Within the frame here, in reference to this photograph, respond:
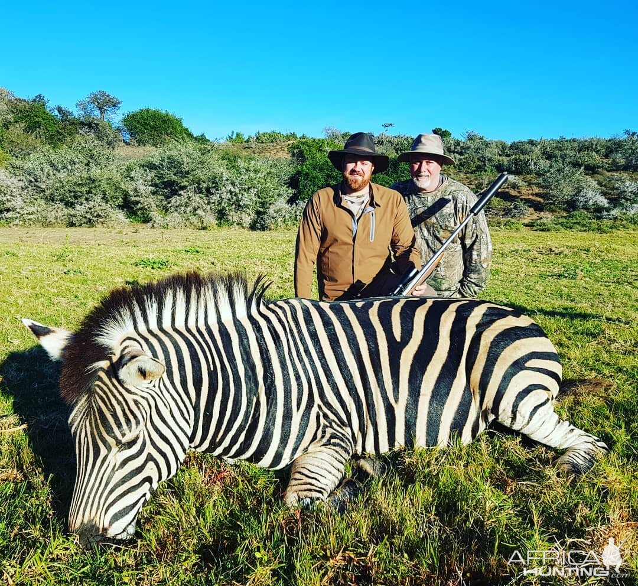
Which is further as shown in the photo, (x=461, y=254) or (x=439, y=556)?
(x=461, y=254)

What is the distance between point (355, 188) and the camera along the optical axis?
4379 mm

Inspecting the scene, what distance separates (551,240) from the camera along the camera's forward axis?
17.7 meters

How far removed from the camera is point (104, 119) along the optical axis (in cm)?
5344

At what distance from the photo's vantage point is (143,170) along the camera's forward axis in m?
25.8

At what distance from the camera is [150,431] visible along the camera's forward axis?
2.26 metres

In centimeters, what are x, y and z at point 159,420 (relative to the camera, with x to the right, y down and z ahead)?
(-84, 67, 229)

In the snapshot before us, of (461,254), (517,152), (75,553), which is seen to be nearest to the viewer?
(75,553)

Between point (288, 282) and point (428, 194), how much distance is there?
4740 millimetres

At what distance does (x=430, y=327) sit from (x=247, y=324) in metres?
1.27

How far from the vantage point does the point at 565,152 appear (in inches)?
1393

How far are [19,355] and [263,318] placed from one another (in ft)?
12.4

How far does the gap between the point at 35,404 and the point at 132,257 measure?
9.09 meters

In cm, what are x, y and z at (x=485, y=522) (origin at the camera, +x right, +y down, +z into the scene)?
(86, 118, 225)

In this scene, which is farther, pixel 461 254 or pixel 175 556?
pixel 461 254

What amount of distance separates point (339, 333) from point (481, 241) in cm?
335

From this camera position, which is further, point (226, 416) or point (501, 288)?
point (501, 288)

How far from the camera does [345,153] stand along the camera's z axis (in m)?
4.32

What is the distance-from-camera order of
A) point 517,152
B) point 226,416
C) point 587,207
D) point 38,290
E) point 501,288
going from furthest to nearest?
point 517,152 > point 587,207 > point 501,288 > point 38,290 > point 226,416

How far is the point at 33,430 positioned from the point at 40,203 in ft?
78.7

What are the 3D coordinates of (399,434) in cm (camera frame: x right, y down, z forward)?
(53, 94, 290)

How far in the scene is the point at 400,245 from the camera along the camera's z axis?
4816 millimetres

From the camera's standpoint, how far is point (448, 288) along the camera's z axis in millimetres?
5742
